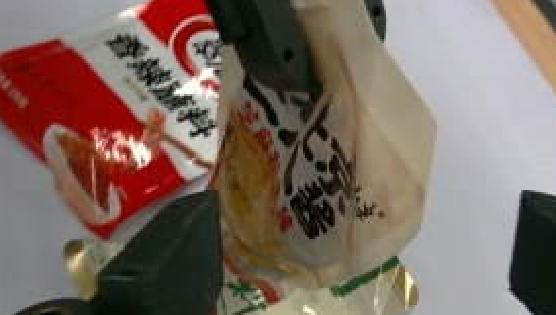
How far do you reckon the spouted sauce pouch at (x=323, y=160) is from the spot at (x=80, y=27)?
Roughly 30.6 centimetres.
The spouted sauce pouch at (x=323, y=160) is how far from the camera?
Roughly 11.9 centimetres.
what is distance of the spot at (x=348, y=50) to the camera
Roughly 9.5 centimetres.
